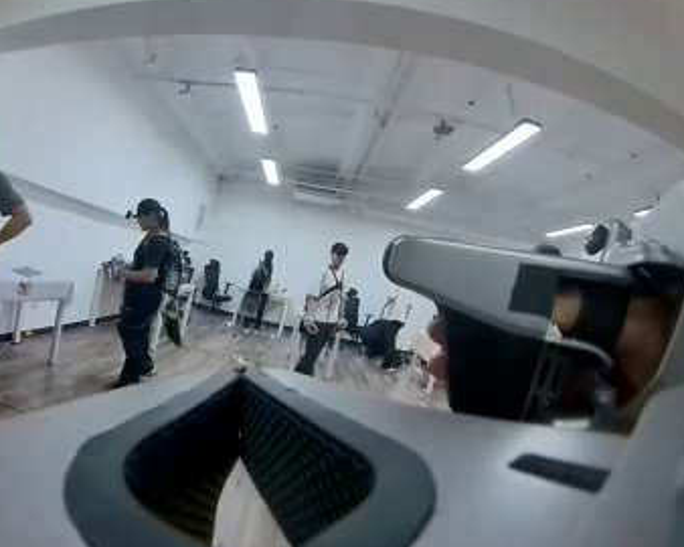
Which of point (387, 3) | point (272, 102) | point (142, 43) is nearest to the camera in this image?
point (387, 3)

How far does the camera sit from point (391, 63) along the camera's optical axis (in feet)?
8.07

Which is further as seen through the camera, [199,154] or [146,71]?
[199,154]

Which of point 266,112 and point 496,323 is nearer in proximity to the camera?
point 496,323

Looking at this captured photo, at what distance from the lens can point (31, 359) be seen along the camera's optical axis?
1602 mm

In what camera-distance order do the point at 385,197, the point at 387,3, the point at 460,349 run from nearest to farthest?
the point at 460,349
the point at 387,3
the point at 385,197

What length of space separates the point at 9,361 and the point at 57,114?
2068mm

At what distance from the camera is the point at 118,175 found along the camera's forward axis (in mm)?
2516

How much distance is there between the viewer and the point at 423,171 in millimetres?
5179

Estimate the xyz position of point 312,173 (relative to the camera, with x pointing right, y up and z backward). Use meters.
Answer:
(-0.488, 1.865, -5.500)

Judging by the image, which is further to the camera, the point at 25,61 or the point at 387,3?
the point at 25,61

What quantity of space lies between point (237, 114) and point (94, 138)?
6.671ft

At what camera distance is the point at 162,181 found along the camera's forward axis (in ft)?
11.63

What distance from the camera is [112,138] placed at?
2.21m

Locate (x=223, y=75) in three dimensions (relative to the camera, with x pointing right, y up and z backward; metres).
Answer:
(-1.127, 2.070, -2.562)

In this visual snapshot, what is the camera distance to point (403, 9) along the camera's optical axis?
2.638 feet

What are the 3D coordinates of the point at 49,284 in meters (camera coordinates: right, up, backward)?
(-2.044, -0.179, -1.521)

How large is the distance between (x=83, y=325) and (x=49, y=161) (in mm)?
2077

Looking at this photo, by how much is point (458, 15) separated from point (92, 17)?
142.9 centimetres

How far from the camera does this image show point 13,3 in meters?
0.50

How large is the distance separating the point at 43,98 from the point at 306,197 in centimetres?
460.1

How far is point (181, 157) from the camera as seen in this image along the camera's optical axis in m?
3.90

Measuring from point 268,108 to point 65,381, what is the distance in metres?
3.69
